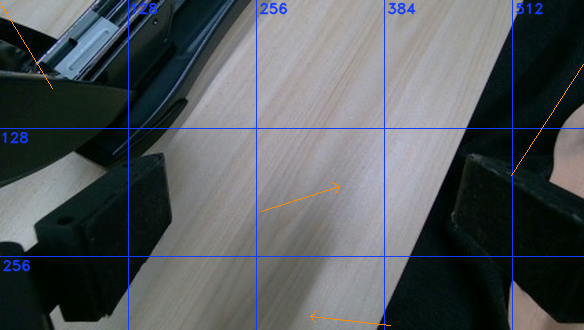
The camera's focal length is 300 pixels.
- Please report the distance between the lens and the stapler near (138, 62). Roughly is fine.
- 13 centimetres
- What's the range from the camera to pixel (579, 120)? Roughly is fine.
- 20 centimetres
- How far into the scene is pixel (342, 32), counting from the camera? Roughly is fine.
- 18 centimetres
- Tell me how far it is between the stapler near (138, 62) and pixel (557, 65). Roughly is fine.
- 30 centimetres
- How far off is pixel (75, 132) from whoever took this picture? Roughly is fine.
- 10 centimetres
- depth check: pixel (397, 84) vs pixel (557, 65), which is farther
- Pixel (557, 65)
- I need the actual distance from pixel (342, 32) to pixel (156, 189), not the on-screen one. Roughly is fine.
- 14 centimetres
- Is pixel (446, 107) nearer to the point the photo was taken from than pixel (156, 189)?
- Nope
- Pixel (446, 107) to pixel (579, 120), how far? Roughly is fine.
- 11 centimetres
